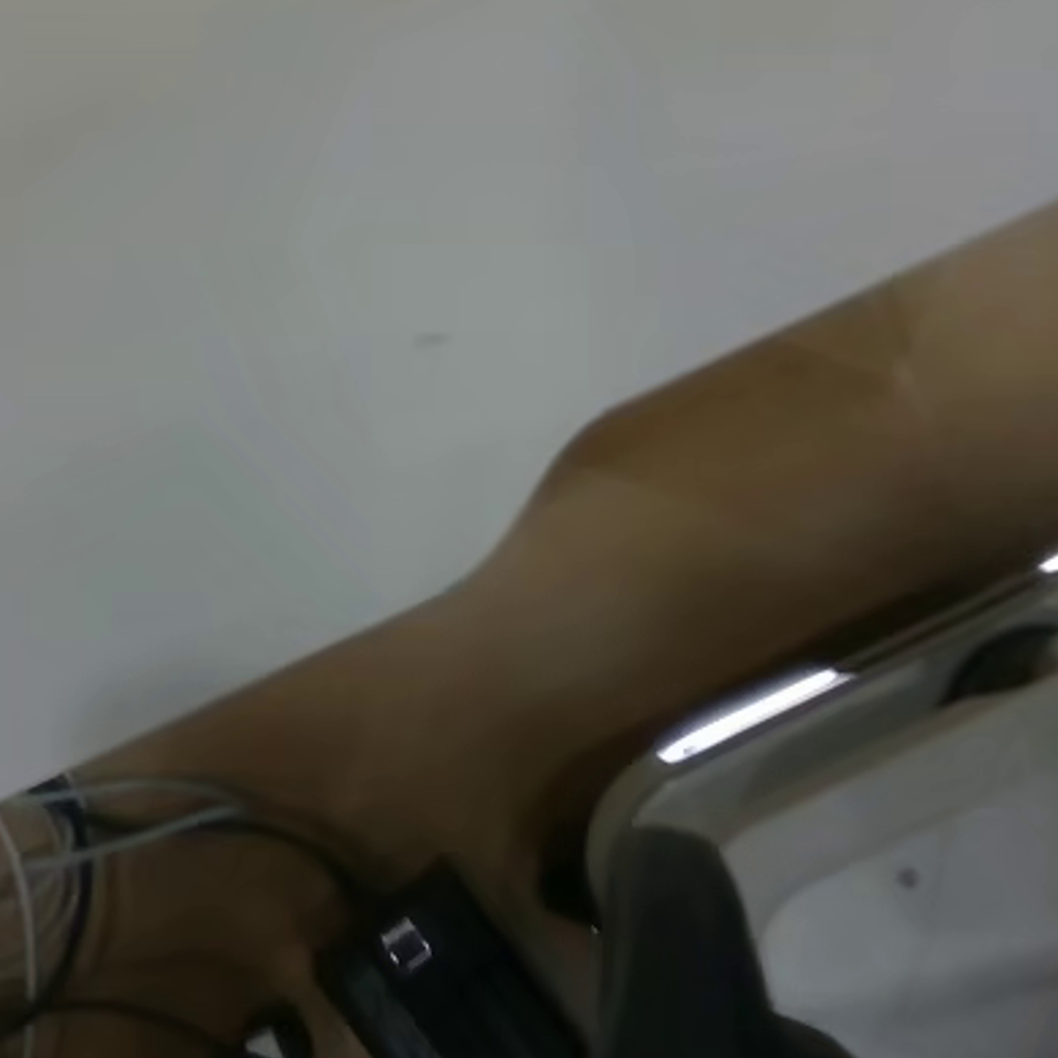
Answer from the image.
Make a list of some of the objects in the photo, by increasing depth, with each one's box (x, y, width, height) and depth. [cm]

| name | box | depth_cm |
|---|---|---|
| black cable | [30, 779, 65, 230] | 124.7 |
| white cable | [5, 776, 242, 32] | 125.8 |
| black cable | [87, 808, 287, 101] | 126.4 |

